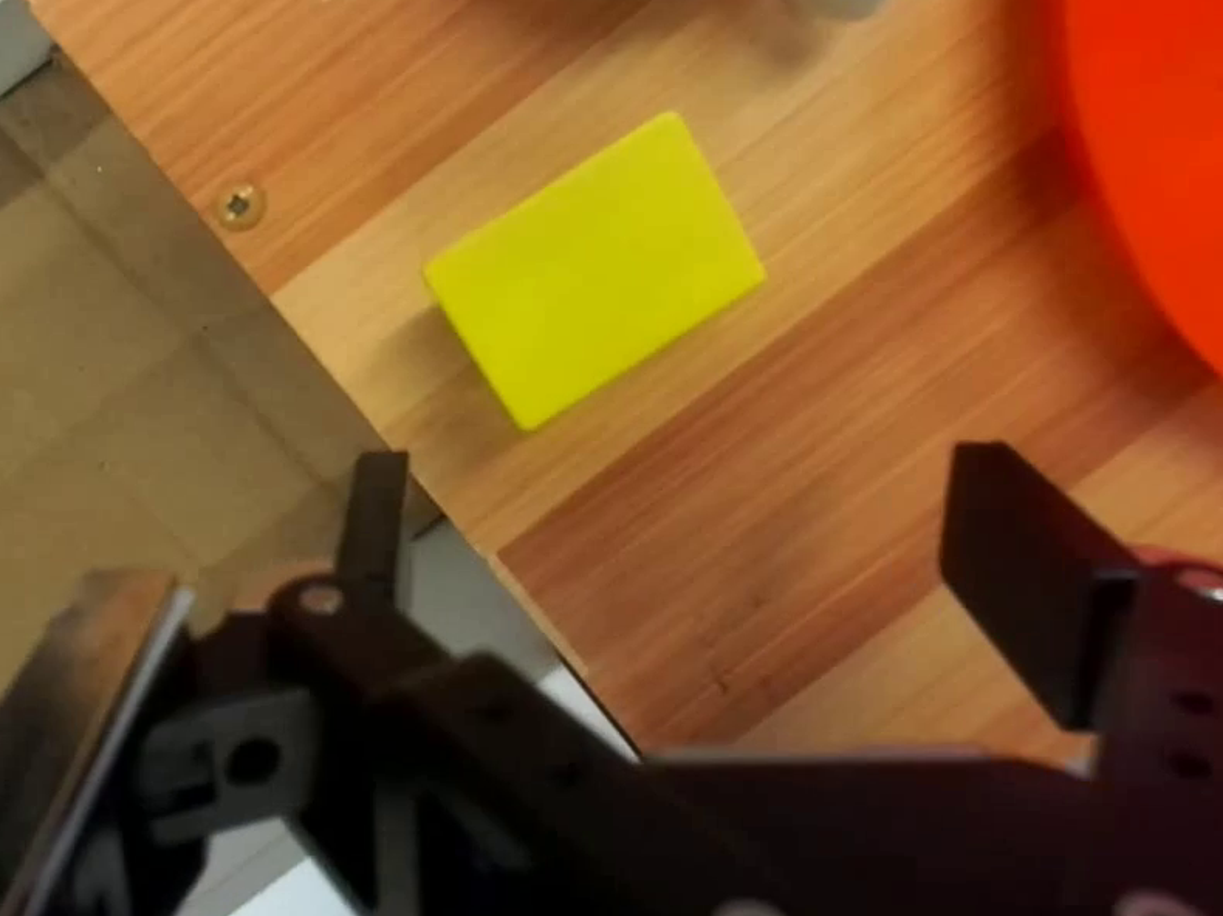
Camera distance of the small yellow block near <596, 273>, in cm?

Approx. 14.8 centimetres

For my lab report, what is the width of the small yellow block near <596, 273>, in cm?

Approx. 2.6 centimetres

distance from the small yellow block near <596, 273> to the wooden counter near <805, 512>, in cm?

Approx. 7.3 centimetres

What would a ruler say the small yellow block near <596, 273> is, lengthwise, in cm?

Approx. 3.9 centimetres

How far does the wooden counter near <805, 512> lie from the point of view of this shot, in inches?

Approx. 7.7 inches

